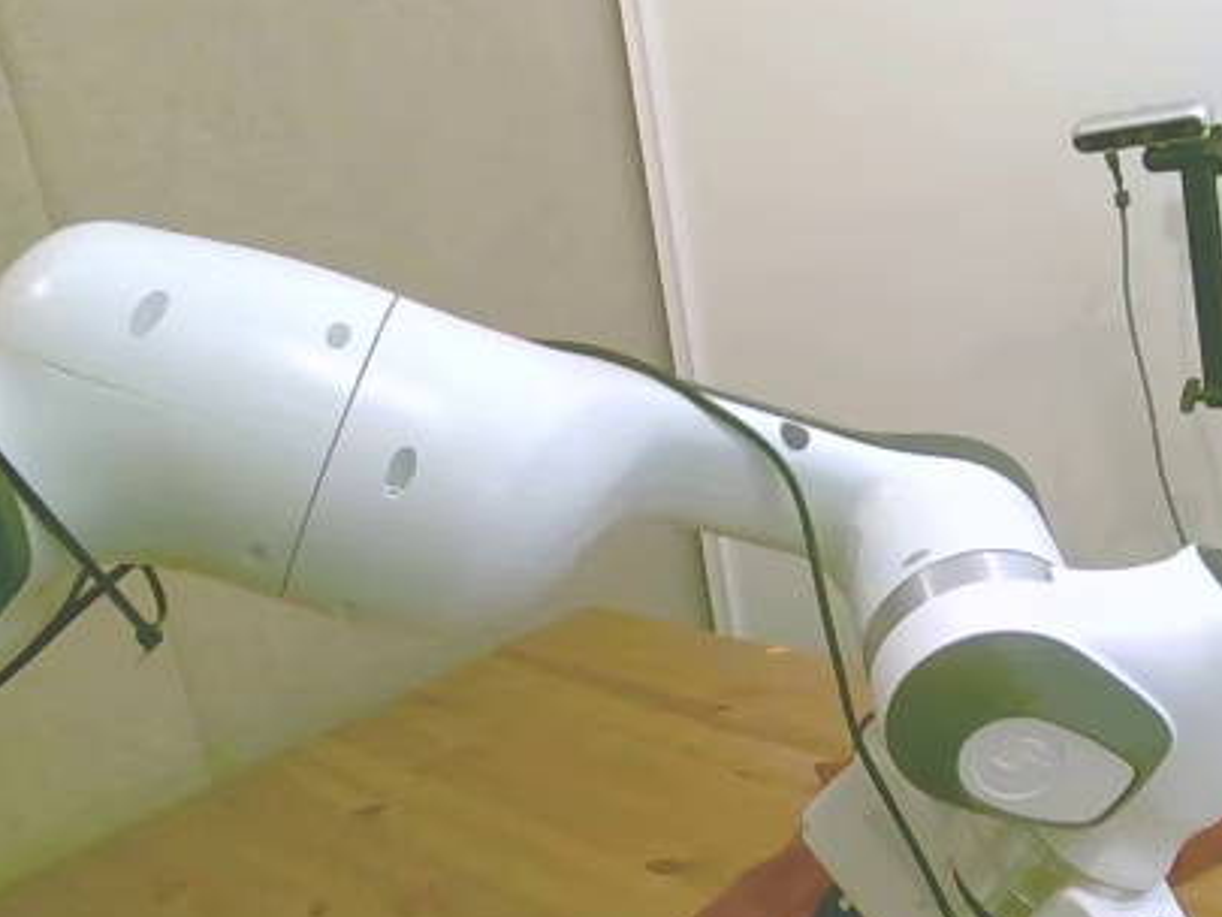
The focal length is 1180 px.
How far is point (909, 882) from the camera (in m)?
0.56
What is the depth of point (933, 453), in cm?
52.5
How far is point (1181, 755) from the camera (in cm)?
45.5
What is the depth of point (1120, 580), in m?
0.45
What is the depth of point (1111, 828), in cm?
47.7
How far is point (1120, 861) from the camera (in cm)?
48.3
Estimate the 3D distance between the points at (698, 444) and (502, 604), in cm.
12.3
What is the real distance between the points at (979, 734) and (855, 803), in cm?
17.9
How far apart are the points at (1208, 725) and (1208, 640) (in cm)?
3.5
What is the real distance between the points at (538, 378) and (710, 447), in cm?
11.1
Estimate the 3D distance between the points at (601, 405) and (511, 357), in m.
0.04
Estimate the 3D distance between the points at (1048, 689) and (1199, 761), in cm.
8.5
